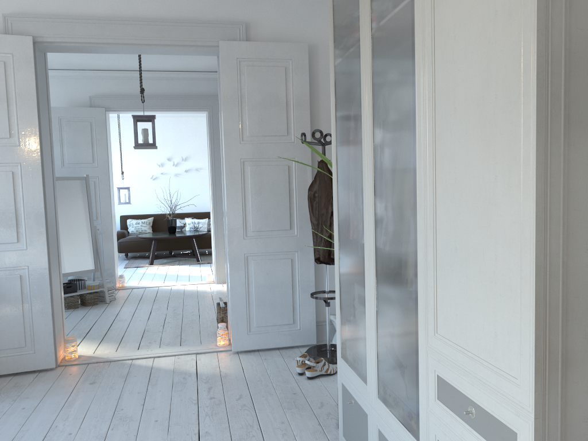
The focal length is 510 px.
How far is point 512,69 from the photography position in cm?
104

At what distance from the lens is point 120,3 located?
365 cm

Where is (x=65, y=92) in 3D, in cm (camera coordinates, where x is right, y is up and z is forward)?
(-288, 173, 641)

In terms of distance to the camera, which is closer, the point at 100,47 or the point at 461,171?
the point at 461,171

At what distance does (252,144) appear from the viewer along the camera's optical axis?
12.5 feet

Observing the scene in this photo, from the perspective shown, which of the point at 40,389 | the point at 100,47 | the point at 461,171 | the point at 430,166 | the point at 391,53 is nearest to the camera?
the point at 461,171

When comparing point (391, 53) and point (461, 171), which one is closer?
point (461, 171)

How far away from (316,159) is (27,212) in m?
2.13

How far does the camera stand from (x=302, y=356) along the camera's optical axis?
11.6 feet

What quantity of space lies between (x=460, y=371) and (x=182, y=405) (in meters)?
2.12

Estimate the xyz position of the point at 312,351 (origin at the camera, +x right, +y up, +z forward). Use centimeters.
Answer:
(13, -90, 380)

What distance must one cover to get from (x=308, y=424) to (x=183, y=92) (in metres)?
5.13

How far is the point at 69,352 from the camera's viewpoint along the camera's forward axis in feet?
12.5

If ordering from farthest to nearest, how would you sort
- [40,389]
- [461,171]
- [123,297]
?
[123,297]
[40,389]
[461,171]

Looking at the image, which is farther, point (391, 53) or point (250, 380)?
point (391, 53)

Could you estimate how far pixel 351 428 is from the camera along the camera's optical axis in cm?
229

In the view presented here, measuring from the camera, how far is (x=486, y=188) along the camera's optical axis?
1154 mm

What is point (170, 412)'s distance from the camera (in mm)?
2906

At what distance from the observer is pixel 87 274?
21.3 feet

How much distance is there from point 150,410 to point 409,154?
2435 mm

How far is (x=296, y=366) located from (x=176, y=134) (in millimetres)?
7930

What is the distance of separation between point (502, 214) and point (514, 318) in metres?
0.22

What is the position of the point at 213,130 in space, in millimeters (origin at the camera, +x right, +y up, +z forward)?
(-1070, 1324, 6754)
